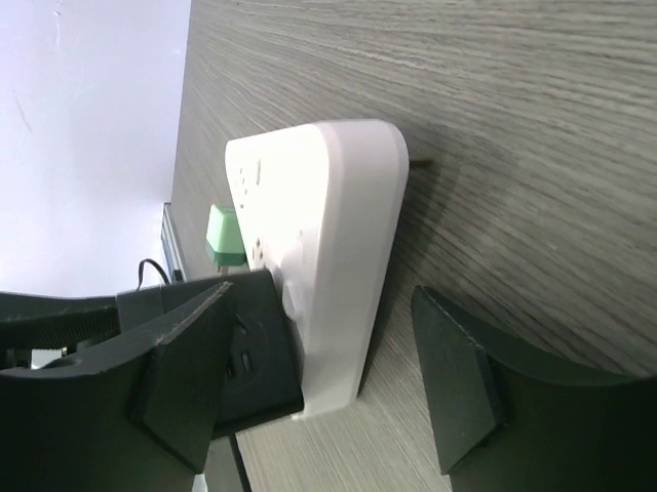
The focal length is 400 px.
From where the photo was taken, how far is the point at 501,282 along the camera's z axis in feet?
0.405

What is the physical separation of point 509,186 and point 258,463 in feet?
0.948

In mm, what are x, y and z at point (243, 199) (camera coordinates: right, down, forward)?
(-46, -25, 213)

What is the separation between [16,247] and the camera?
2.304ft

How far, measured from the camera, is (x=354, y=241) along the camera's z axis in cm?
13.3

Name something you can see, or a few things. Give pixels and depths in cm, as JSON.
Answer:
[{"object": "plug", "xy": [257, 354], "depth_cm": 15.1}, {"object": "socket", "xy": [344, 246], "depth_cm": 13.3}]

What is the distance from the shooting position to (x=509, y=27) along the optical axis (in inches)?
4.79

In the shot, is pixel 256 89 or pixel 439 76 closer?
pixel 439 76

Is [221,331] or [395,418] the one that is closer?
[221,331]

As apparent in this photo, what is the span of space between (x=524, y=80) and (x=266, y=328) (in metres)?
0.122

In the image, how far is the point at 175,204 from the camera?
26.61 inches

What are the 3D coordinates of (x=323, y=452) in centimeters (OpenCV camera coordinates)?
(-0.3, 11.5, 22.1)

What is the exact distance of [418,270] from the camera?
156mm

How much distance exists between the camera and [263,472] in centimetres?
30.2

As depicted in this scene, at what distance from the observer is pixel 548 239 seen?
11.0 centimetres

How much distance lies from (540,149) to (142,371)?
114 millimetres

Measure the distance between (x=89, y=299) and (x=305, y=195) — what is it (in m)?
0.103

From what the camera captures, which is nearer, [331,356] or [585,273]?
[585,273]
